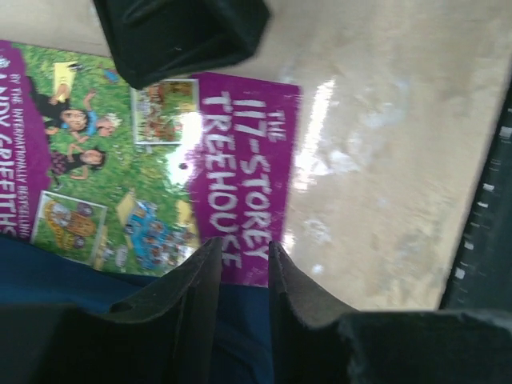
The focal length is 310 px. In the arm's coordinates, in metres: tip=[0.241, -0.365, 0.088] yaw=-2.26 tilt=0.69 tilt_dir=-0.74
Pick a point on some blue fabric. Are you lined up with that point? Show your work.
Blue fabric: pixel (34, 275)
Spot straight below the gripper: (244, 220)
Gap right in the image ~ -0.108 m
Gap up in the image ~ -0.019 m
Image right, in the arm's axes = (cos(yaw), sin(yaw)) = (cos(-2.26), sin(-2.26)) = (-0.636, -0.772)
Image up, in the arm's axes = (-sin(yaw), cos(yaw)) = (0.772, -0.636)
Move = gap right * image right + gap up * image up = -0.108 * (-0.636, -0.772) + (-0.019) * (0.772, -0.636) = (0.054, 0.095) m
Goal = tip + move = (0.241, -0.365) + (0.054, 0.095) = (0.295, -0.270) m
Length of the move = sqrt(0.054**2 + 0.095**2) = 0.109 m
Lined up (within 0.02 m)? 0.109 >= 0.02, so no
